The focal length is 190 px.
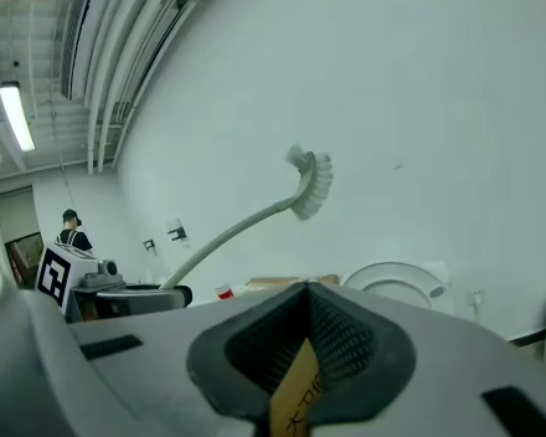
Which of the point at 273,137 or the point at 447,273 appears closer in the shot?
the point at 447,273

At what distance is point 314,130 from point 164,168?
1386mm

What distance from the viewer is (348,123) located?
1.873 feet

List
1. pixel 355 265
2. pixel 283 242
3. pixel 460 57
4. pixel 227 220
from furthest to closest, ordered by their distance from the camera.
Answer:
pixel 227 220, pixel 283 242, pixel 355 265, pixel 460 57

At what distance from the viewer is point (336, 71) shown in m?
0.523

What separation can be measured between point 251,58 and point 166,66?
100.6cm

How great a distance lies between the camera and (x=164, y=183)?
157.8 cm

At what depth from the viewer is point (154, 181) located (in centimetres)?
171.5

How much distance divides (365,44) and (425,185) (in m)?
0.552

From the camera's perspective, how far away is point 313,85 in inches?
23.42

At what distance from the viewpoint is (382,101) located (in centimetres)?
47.2

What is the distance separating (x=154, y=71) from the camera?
130.0 cm

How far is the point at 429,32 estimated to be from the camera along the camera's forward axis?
0.282m

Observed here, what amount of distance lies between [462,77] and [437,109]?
14.3cm

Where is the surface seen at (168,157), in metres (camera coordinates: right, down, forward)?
(-0.868, -0.466, 1.419)

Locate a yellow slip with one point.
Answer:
(293, 410)

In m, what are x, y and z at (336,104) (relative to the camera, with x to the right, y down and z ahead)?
(0.222, -0.412, 0.570)

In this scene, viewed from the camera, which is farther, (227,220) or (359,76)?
(227,220)
